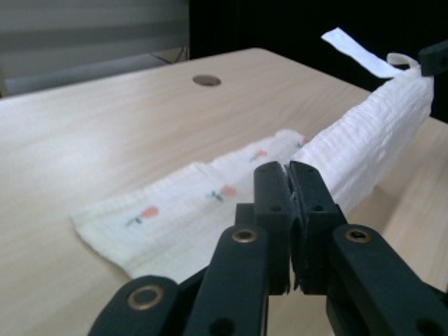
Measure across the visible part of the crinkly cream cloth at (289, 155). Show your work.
Actual size ≈ 32.2 cm
Endpoints: (126, 272), (416, 66)
Size in pixels = √((416 − 126)² + (272 − 66)²) = 356 px
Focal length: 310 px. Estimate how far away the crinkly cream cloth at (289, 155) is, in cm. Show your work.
Depth = focal length × actual size ÷ size in pixels = 310 × 32.2 ÷ 356 = 28.0 cm
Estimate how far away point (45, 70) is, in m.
1.332
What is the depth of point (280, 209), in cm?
8.0
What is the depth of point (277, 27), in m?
1.094
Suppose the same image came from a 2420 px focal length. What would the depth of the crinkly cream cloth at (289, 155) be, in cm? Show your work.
Depth = focal length × actual size ÷ size in pixels = 2420 × 32.2 ÷ 356 = 218.9 cm
